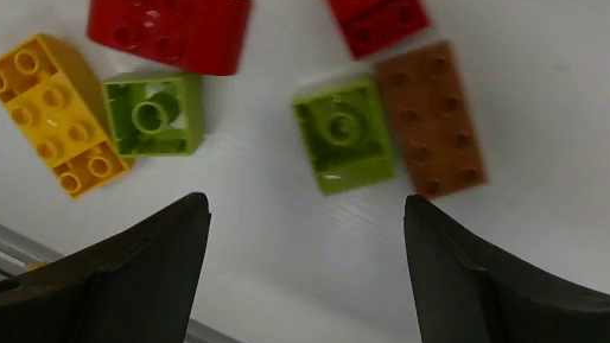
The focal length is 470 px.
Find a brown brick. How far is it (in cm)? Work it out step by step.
Position in the image: (421, 86)
Opposite edges: (412, 53), (451, 192)
Apparent size = √((451 − 412)² + (192 − 53)²) = 144 px
True size ≈ 6.1 cm
Depth = focal length × true size / apparent size = 470 × 6.1 / 144 = 19.9 cm
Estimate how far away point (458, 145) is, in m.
0.191
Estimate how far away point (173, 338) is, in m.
0.117
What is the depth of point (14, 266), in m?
0.234
